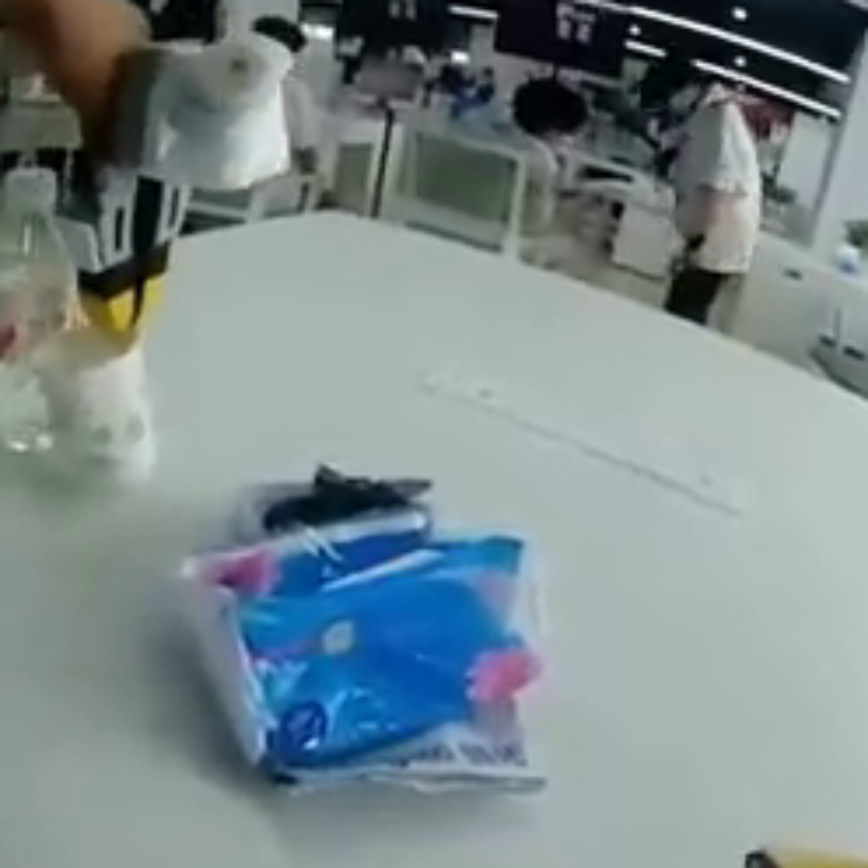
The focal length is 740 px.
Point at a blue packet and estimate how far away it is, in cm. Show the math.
Position in the image: (383, 656)
Edge pixels: (196, 643), (536, 648)
Size in the image = √((536 − 196)² + (648 − 643)²) = 340 px
Actual size ≈ 14.3 cm
Depth = focal length × actual size ÷ size in the image = 740 × 14.3 ÷ 340 = 31.1 cm
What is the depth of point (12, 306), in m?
0.38
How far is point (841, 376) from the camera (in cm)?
218.9
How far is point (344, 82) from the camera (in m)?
3.23
